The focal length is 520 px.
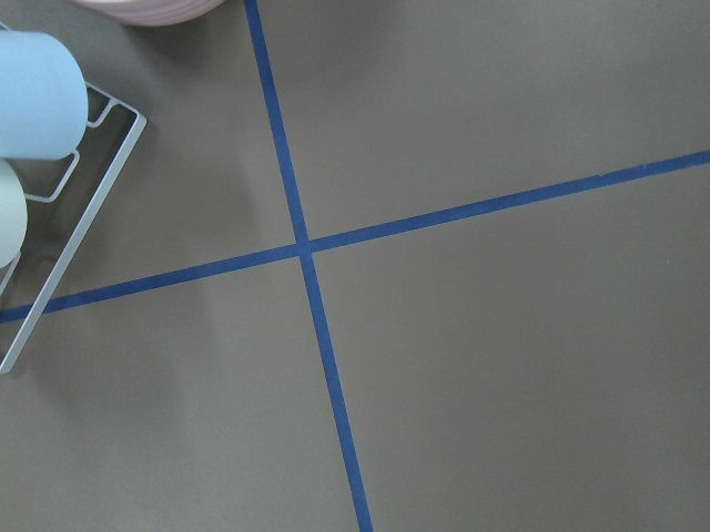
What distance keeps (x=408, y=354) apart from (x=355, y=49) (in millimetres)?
241

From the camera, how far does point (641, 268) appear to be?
0.393m

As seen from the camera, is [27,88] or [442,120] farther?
[442,120]

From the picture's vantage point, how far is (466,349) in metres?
0.394

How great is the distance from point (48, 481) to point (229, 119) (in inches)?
12.41

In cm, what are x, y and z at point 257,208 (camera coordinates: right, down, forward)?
(-7.6, -4.7, 40.1)

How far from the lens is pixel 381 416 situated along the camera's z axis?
394mm

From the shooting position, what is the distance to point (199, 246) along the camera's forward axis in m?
0.402

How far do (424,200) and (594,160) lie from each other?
0.439ft

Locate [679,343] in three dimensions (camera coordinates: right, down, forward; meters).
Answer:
(0.246, 0.056, 0.391)

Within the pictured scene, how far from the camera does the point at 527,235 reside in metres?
0.396

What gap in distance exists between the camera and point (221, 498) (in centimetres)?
39.5

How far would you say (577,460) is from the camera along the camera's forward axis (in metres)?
0.390

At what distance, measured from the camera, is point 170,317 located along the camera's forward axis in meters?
0.400

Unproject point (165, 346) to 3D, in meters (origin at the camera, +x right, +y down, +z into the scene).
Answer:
(-0.147, 0.060, 0.400)

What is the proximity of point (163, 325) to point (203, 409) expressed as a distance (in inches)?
2.84

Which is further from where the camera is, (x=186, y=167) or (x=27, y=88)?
(x=186, y=167)

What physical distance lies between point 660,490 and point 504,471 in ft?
0.391

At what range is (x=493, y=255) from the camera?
39.6cm

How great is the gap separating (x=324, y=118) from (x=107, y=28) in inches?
7.41
